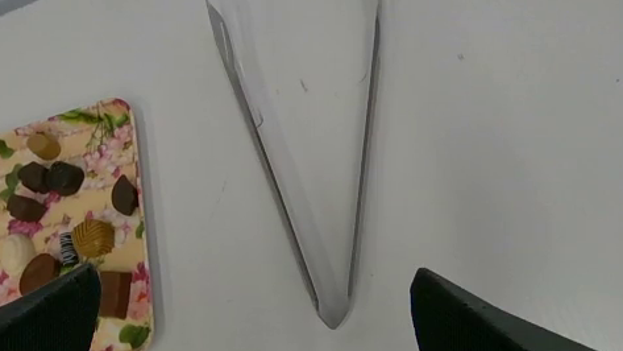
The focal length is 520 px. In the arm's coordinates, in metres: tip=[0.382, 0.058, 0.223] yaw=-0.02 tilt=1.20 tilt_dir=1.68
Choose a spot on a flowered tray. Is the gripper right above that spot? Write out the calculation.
Flowered tray: pixel (95, 135)
Going straight down, the gripper lands at: (353, 339)
Error right in the picture ≈ -0.206 m
Error up in the picture ≈ 0.170 m
Picture right, in the arm's axes = (cos(yaw), sin(yaw)) = (cos(-0.02), sin(-0.02)) = (1.000, -0.020)
Picture up, in the arm's axes = (-sin(yaw), cos(yaw)) = (0.020, 1.000)
Move = error right × picture right + error up × picture up = -0.206 × (1.000, -0.020) + 0.170 × (0.020, 1.000) = (-0.203, 0.174) m
New position = tip + move = (0.382, 0.058) + (-0.203, 0.174) = (0.179, 0.232) m
Distance to move = √((-0.203)² + 0.174²) = 0.267 m
Lined up (within 0.02 m)? 0.267 ≥ 0.02, so no
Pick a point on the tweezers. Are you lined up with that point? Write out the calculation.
Tweezers: pixel (217, 24)
Going straight down, the gripper lands at: (353, 339)
Error right in the picture ≈ -0.099 m
Error up in the picture ≈ 0.256 m
Picture right, in the arm's axes = (cos(yaw), sin(yaw)) = (cos(-0.02), sin(-0.02)) = (1.000, -0.020)
Picture up, in the arm's axes = (-sin(yaw), cos(yaw)) = (0.020, 1.000)
Move = error right × picture right + error up × picture up = -0.099 × (1.000, -0.020) + 0.256 × (0.020, 1.000) = (-0.094, 0.258) m
New position = tip + move = (0.382, 0.058) + (-0.094, 0.258) = (0.288, 0.316) m
Distance to move = √((-0.094)² + 0.258²) = 0.275 m
Lined up (within 0.02 m)? 0.275 ≥ 0.02, so no
